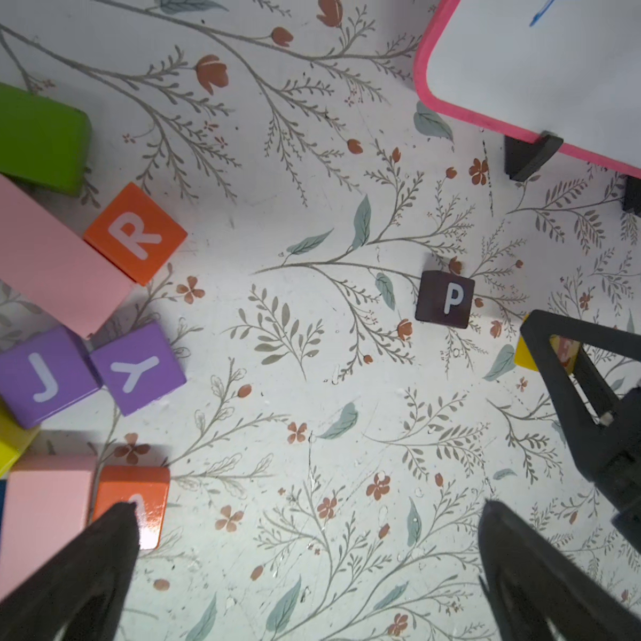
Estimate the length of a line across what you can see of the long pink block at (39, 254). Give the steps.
Physical size ≈ 2.9 cm
Edge pixels: (13, 287), (63, 225)
Apparent size = √((63 - 13)² + (287 - 225)²) = 80 px
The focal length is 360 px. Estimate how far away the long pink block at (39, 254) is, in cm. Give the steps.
Distance from the camera = focal length · physical size / apparent size = 360 · 2.9 / 80 = 13.1 cm
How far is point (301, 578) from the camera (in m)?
0.213
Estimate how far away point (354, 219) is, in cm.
20.6
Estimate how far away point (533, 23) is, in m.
0.162
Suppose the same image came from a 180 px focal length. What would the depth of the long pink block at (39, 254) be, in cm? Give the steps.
Distance from the camera = focal length · physical size / apparent size = 180 · 2.9 / 80 = 6.5 cm
